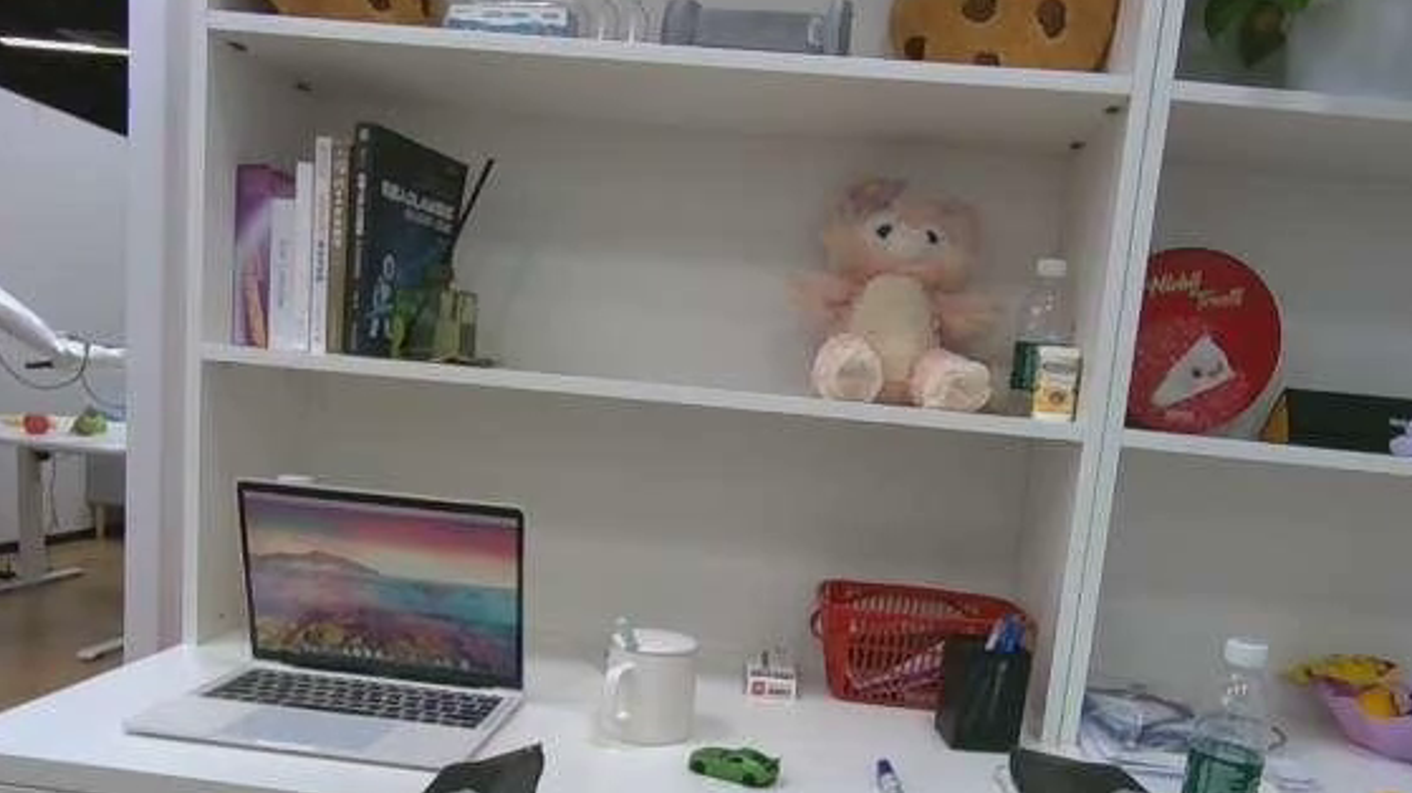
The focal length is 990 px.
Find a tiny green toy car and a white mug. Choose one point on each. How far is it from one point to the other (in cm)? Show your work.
Tiny green toy car: pixel (738, 766), depth ≈ 88.0 cm
White mug: pixel (650, 690), depth ≈ 94.8 cm
Offset in the image plane ≈ 10.2 cm
Depth offset = 94.8 − 88.0 = 6.8 cm
Straight-line distance = √(offset in the image plane² + depth offset²) = √(10.2² + 6.8²) = 12.3 cm
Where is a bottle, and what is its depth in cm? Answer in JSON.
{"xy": [1233, 736], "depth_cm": 81.9}
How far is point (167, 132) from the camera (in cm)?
129.8
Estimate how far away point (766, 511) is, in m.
1.302
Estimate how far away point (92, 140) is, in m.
4.757
